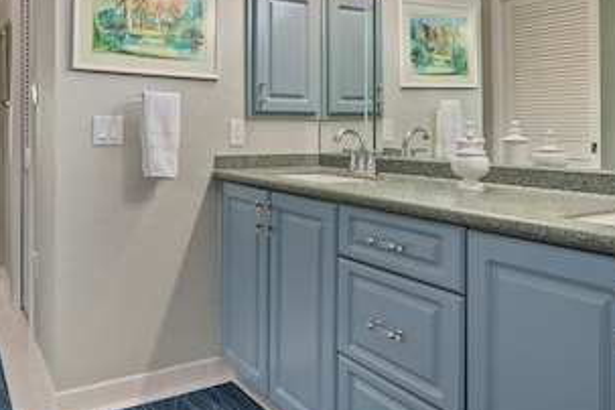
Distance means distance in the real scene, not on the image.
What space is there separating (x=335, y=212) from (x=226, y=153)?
876 millimetres

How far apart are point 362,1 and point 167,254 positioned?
1466mm

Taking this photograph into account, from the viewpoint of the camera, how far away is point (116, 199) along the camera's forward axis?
220cm

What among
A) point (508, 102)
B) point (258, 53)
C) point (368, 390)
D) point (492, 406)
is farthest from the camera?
point (258, 53)

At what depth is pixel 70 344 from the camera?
2.17 metres

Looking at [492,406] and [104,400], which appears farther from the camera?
[104,400]

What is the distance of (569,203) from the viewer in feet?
5.36

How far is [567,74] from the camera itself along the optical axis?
1875 mm

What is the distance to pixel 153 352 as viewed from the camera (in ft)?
7.81

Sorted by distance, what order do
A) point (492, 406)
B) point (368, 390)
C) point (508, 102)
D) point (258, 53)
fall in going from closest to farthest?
point (492, 406)
point (368, 390)
point (508, 102)
point (258, 53)

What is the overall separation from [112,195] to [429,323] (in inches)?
52.9

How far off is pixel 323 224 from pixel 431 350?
0.52 metres

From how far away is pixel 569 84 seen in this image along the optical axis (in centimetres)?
187

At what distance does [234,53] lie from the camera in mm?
2429

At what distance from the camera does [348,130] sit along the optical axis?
2685 mm

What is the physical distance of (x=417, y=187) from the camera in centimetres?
195

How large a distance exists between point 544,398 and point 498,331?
5.8 inches

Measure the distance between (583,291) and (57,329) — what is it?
1.83m

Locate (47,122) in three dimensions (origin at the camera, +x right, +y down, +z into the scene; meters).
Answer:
(-1.06, -0.33, 2.13)

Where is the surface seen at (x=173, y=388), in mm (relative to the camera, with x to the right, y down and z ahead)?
(-581, 761, 2436)

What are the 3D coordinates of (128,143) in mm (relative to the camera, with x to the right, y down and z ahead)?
(-735, -256, 2187)

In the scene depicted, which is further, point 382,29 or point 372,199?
point 382,29
